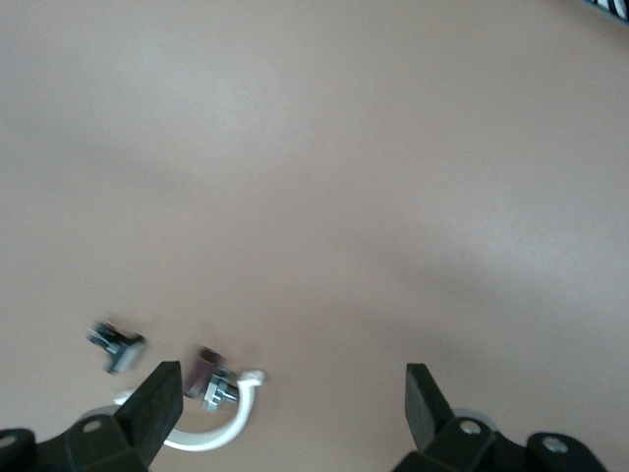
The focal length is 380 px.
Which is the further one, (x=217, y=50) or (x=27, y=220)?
(x=27, y=220)

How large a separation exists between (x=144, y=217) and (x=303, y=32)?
0.976 feet

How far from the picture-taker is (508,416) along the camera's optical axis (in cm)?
51.5

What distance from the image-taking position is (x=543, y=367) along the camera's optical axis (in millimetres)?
501

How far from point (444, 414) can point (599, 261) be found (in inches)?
18.81

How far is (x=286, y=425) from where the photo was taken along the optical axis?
0.527m

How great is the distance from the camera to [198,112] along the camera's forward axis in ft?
1.508

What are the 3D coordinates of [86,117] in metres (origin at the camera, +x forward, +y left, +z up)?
(0.465, 0.284, 0.151)

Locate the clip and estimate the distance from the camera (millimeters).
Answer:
(218,390), 503 millimeters

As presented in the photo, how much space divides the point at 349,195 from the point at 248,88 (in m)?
0.176

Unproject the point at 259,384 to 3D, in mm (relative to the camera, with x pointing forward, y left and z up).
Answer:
(518, 79, -197)

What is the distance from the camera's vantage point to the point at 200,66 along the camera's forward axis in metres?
0.451

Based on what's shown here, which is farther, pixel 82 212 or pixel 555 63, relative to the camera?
pixel 82 212

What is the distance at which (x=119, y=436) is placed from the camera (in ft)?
0.327

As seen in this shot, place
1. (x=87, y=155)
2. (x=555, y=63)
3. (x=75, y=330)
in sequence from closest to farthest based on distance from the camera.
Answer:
1. (x=555, y=63)
2. (x=87, y=155)
3. (x=75, y=330)

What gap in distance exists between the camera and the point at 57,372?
1.719 feet

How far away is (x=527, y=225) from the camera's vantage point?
470 mm

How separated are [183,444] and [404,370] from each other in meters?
0.320
